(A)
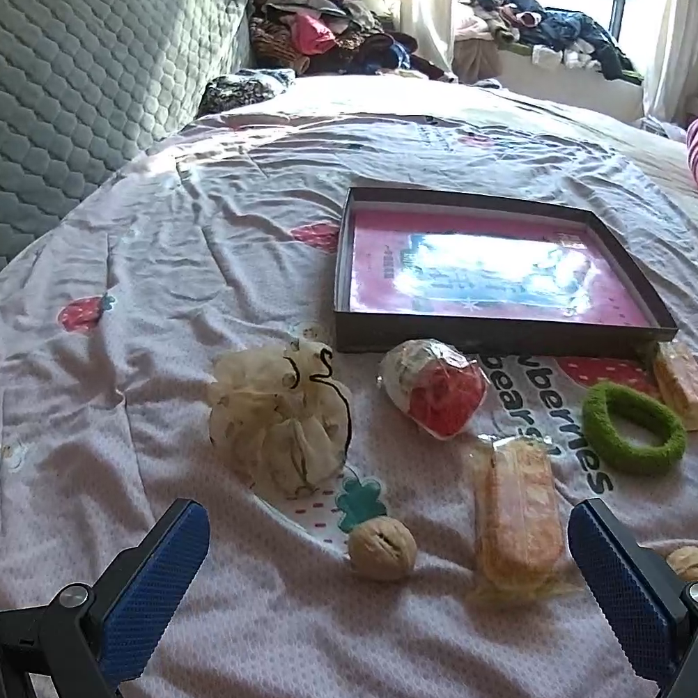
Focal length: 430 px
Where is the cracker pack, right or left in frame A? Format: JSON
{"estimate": "right"}
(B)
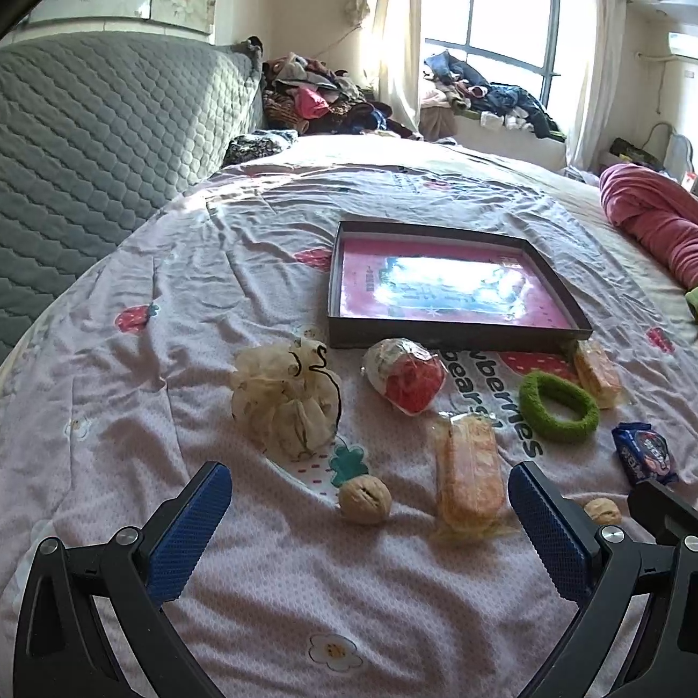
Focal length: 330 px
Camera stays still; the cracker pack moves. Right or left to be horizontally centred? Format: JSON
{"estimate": "left"}
